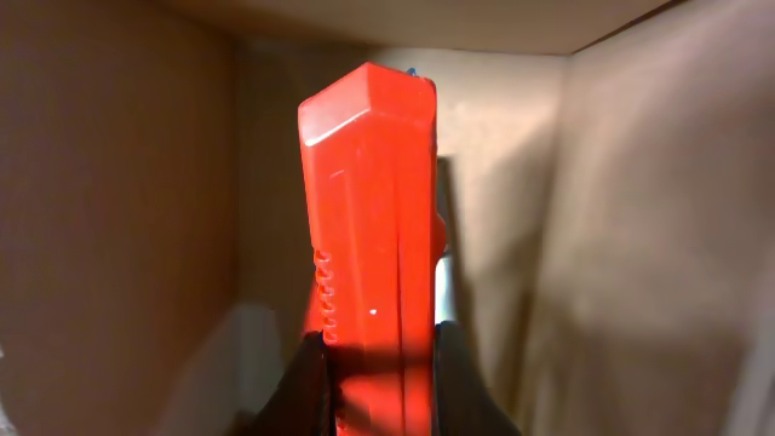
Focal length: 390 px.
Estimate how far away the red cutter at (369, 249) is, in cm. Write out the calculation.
Physical size ~ 2.7 cm
Edge pixels: (313, 252), (442, 247)
Size in the image = sqrt((442 - 313)**2 + (252 - 247)**2) = 129 px
Depth = focal length * physical size / size in the image = 390 * 2.7 / 129 = 8.2 cm
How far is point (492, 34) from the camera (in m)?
0.142
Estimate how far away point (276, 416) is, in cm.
5.6
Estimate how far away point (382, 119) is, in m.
0.072
